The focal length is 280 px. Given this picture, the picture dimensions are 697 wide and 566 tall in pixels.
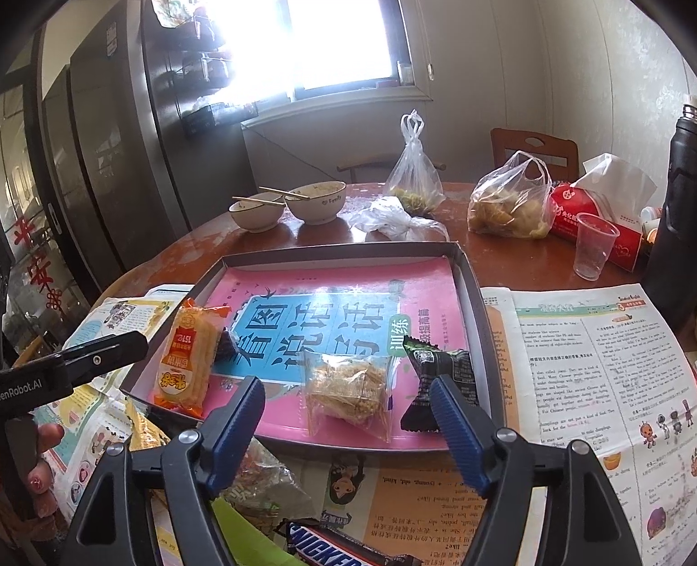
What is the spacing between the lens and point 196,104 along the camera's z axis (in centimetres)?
77.0

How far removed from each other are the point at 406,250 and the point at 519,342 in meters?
0.157

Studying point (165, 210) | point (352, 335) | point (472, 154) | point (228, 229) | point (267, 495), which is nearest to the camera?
point (267, 495)

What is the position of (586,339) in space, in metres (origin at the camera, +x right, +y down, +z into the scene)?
(0.231, 0.049, 0.192)

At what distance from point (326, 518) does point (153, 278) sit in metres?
0.518

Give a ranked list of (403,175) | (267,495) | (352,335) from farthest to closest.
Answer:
(403,175), (352,335), (267,495)

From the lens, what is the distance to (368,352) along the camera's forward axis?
0.220m

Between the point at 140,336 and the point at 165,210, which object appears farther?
the point at 165,210

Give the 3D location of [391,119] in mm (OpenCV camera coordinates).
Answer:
(192, -754, 1108)

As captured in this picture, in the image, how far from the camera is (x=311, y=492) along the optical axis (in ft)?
0.453

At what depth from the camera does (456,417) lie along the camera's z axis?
0.083 metres

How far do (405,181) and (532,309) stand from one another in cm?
32.6

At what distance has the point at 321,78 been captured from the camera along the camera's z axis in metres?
1.107

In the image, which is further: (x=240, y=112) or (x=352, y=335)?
(x=240, y=112)

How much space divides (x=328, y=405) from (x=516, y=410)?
13.6 centimetres

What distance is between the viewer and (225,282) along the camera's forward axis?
0.336 meters

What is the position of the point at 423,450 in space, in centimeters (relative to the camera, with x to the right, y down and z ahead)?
(3.8, 8.4, 11.9)

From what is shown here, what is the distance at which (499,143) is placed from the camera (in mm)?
892

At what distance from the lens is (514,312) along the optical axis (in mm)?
239

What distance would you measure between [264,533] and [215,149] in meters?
1.255

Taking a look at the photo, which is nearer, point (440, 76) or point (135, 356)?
point (135, 356)

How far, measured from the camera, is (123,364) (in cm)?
11.8

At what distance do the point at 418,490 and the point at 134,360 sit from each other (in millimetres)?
191
